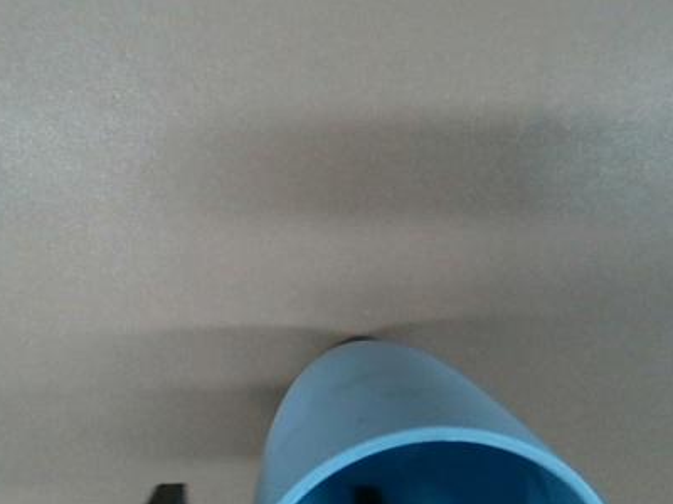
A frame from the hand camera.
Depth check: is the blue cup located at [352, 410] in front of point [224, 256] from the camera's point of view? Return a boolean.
True
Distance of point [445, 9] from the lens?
The z-distance from the camera to point [445, 9] is 0.200m.
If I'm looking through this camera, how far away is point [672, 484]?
The z-distance from the camera to point [672, 484] is 0.229m.
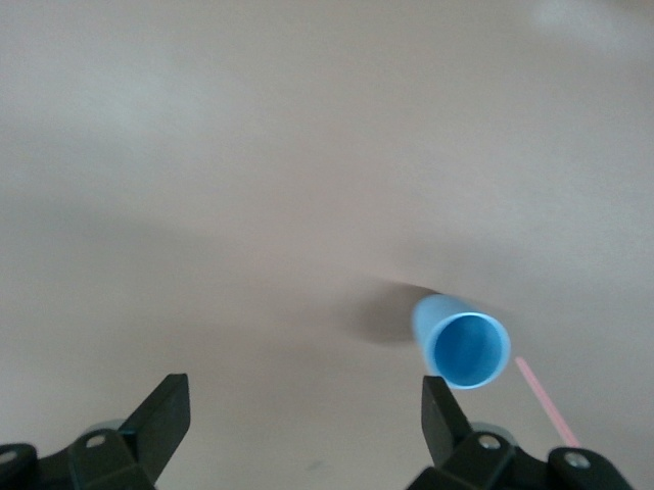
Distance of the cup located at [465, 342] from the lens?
The z-distance from the camera to the cup located at [465, 342] is 0.424m.
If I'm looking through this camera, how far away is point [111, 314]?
The z-distance from the camera to point [111, 314] is 0.453m.
